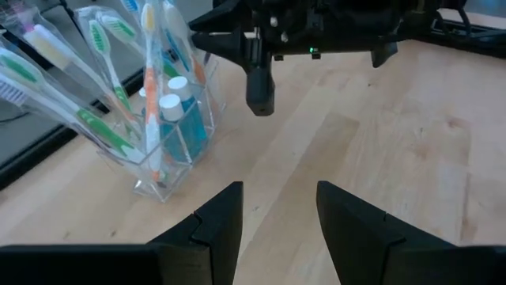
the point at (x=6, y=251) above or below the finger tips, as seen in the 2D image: below
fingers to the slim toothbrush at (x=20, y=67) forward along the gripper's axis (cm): 10.0
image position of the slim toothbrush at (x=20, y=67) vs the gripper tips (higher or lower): higher
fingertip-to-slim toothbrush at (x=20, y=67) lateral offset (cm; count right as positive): -18.5
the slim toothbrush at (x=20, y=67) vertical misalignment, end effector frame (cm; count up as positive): 4.5
